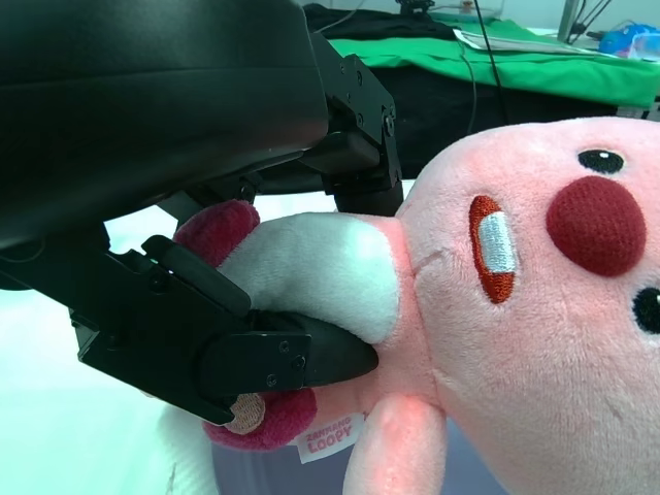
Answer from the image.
Quick sanity check: the spot at pixel [604, 385] more than 10 cm out from the camera?
No.

the depth at the spot at pixel [518, 326] in centimetres?
8.6

Is the spot at pixel [566, 420] more remote from the camera than the spot at pixel [186, 434]?
No.

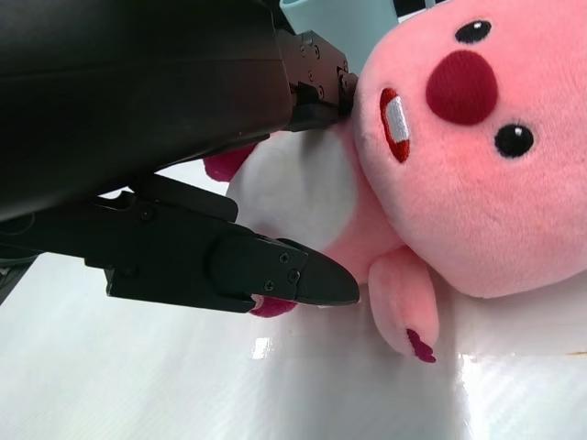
Quick sanity check: the spot at pixel [136, 81] more than 10 cm out from the camera?
No.

the depth at the spot at pixel [566, 307] in centimetres?
14.7

Is the spot at pixel [303, 266] more remote from the camera than the spot at pixel [36, 390]?
No.

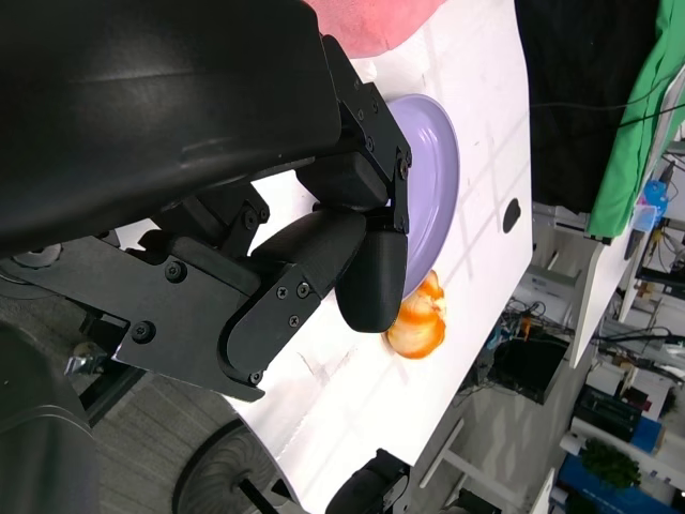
Quick sanity check: the spot at pixel [591, 474] more than 1000 cm out from the camera?
No.

the depth at the spot at pixel [553, 238] in centimetres?
309.9

Is the spot at pixel [128, 330] more remote from the camera than the spot at pixel [668, 255]?
No.

